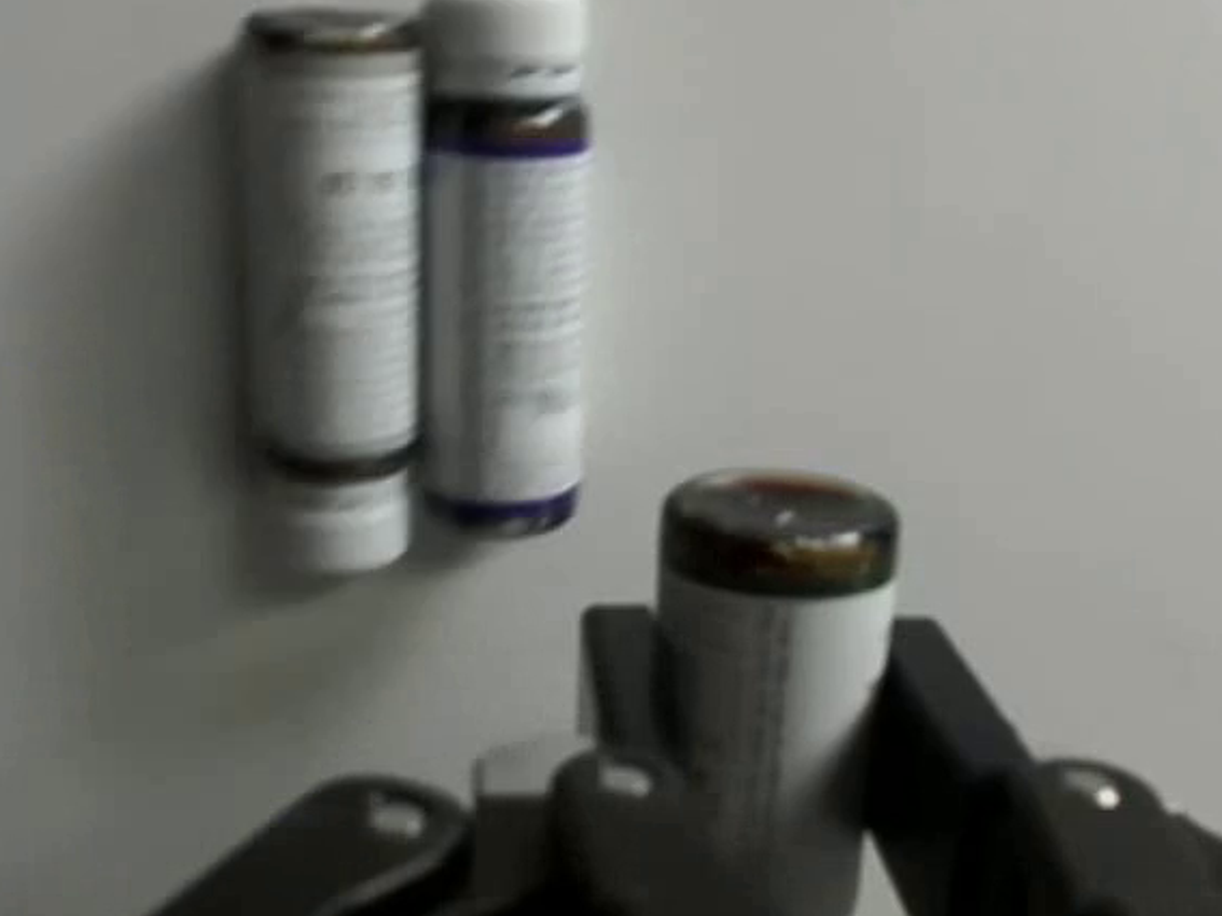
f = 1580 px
**Question:** Need the small white-labelled bottle at (328, 171)'s length. No need to be exact. Reply in plain English.
**Answer:** It's 0.08 m long.

**Question:** Camera distance of the small white-labelled bottle at (328, 171)? No need to be exact. Reply in plain English.
**Answer:** Close to 0.21 m.

